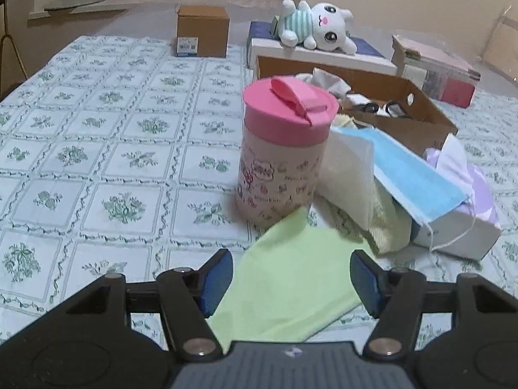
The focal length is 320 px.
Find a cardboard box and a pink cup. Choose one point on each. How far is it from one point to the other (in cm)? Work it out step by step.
Cardboard box: at (203, 27), depth: about 64.4 cm
Pink cup: at (288, 115), depth: about 25.9 cm
Offset in the image plane: about 35.5 cm
Depth offset = 64.4 - 25.9 = 38.5 cm
Straight-line distance = sqrt(offset in the image plane^2 + depth offset^2) = sqrt(35.5^2 + 38.5^2) = 52.4 cm
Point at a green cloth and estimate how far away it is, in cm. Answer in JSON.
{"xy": [290, 286], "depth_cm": 28.2}
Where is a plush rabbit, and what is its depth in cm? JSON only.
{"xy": [321, 27], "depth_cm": 65.2}
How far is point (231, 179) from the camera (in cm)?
38.0
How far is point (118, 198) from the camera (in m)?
0.315
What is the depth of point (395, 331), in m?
0.065
